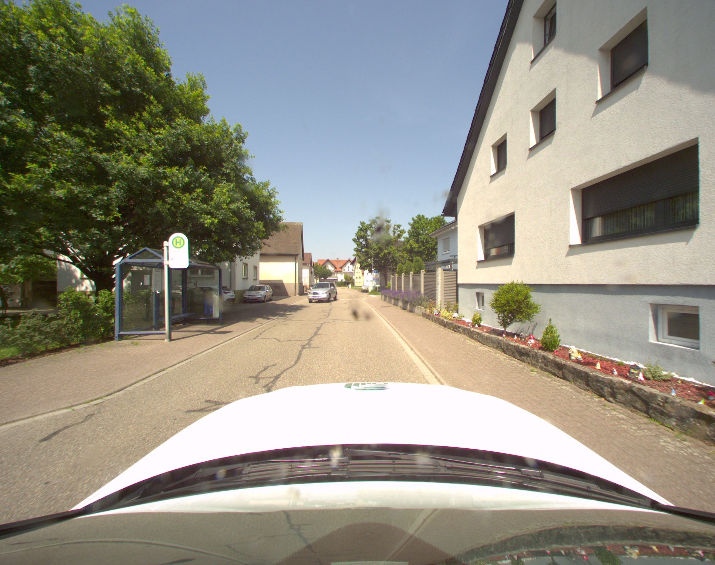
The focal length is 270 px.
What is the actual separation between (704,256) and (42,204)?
1576cm

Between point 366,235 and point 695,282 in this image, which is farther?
point 366,235

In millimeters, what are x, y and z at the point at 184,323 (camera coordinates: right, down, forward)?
(-6815, 1590, 10223)

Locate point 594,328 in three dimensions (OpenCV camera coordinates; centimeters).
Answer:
(447, 90, 516)

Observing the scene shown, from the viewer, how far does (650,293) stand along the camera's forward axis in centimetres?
422

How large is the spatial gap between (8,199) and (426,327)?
12.1m

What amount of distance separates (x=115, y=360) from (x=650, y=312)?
9.86 meters

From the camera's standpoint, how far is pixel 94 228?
8638 mm

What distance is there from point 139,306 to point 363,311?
995 cm

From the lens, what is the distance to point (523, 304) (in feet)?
20.3

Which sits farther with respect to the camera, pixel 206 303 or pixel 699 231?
pixel 206 303

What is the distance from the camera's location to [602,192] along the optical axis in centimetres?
523

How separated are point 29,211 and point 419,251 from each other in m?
39.8

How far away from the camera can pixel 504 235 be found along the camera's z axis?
327 inches

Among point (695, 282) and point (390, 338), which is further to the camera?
point (390, 338)

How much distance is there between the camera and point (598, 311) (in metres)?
5.08

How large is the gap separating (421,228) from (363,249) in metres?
9.11

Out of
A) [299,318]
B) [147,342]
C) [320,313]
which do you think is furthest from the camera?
[320,313]

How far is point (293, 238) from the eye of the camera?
36.4m

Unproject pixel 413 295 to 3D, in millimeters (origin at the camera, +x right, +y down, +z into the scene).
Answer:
(2486, 720, 13077)

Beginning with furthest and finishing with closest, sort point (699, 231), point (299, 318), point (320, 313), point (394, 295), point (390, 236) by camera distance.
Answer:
1. point (390, 236)
2. point (394, 295)
3. point (320, 313)
4. point (299, 318)
5. point (699, 231)

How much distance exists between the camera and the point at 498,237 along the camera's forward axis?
863cm

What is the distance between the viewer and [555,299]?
6.11m
